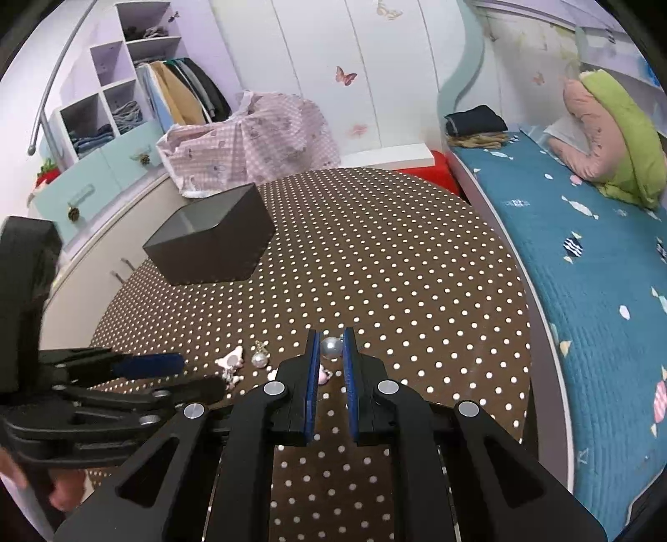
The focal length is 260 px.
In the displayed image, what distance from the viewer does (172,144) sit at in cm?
91.3

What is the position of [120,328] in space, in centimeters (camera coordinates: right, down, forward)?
(-30.2, 7.3, 28.0)

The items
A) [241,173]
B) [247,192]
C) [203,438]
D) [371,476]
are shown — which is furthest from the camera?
[241,173]

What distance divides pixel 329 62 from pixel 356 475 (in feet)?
5.549

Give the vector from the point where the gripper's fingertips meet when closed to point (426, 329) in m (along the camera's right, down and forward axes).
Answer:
(0.066, -0.001, 0.038)

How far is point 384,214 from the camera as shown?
28.2 cm

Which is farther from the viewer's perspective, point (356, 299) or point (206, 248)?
point (206, 248)

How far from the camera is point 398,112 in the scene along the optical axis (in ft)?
4.204

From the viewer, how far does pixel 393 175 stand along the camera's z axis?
352mm

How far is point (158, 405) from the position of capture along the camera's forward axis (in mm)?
97

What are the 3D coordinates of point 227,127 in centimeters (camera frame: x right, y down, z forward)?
(-37.9, -56.4, 79.6)

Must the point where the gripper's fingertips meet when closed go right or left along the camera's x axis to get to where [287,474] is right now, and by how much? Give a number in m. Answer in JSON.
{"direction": "left", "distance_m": 0.025}

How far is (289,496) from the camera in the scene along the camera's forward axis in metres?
0.108

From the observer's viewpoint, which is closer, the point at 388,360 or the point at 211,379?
the point at 211,379

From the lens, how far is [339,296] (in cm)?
21.3

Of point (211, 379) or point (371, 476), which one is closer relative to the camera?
point (371, 476)

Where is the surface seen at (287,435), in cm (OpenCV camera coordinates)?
(-1.1, 4.3, 6.0)

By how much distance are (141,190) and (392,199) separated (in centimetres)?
115.4

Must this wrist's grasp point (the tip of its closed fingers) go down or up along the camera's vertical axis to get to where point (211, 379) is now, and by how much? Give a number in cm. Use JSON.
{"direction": "down", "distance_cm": 2.6}

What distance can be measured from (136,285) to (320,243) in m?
0.337

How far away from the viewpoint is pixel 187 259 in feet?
0.862

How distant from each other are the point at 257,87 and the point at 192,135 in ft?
2.027

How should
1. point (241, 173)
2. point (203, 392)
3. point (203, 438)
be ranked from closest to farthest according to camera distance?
point (203, 438), point (203, 392), point (241, 173)

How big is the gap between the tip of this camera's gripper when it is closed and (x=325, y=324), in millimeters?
67

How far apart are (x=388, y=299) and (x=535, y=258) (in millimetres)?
581

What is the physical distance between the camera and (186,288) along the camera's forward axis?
0.294 metres

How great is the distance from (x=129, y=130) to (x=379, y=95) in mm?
1371
